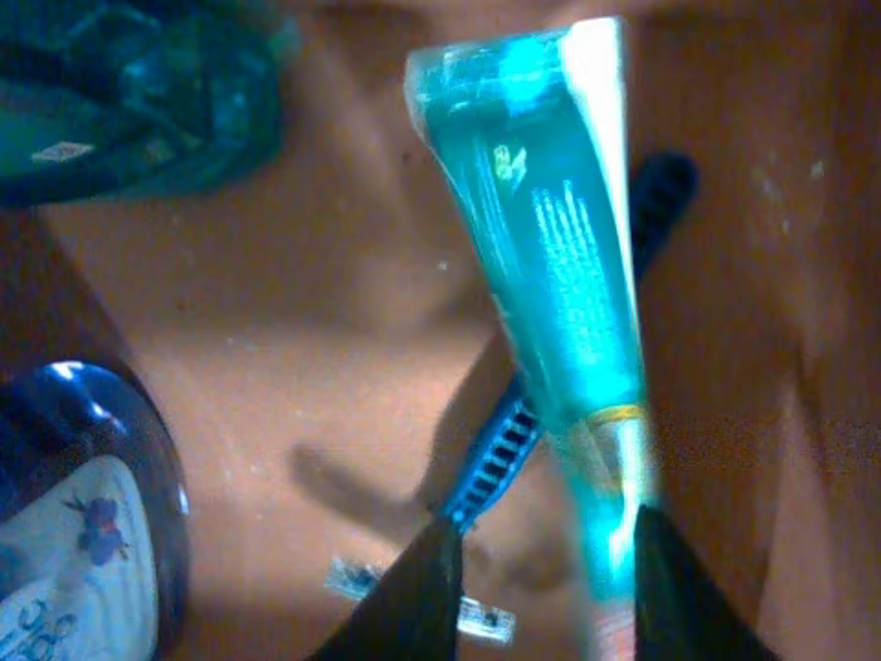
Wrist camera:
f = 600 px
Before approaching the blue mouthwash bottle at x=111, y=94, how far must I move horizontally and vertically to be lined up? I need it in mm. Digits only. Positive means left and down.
59, -66
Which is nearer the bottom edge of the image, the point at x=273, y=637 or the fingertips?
the point at x=273, y=637
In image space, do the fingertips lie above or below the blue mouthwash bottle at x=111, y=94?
below
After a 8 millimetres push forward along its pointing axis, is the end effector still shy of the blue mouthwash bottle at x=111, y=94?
yep
